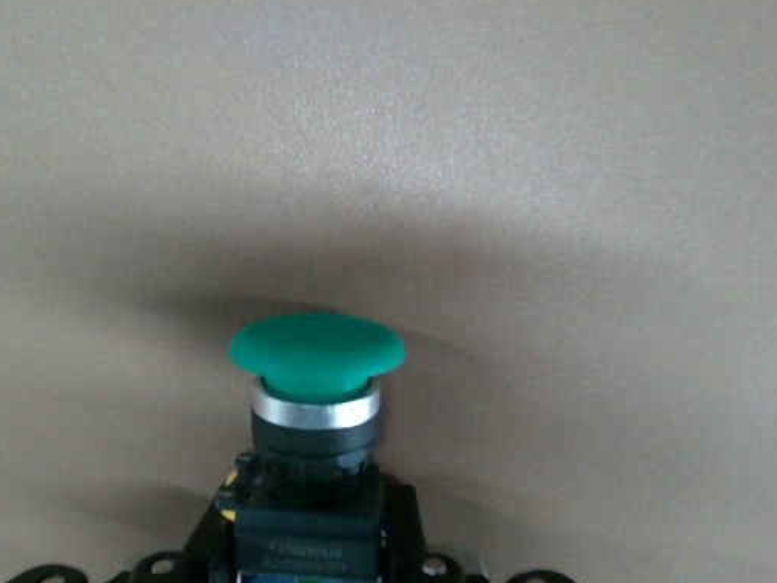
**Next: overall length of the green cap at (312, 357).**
~3.7 cm

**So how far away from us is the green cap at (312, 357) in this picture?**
~12.5 cm

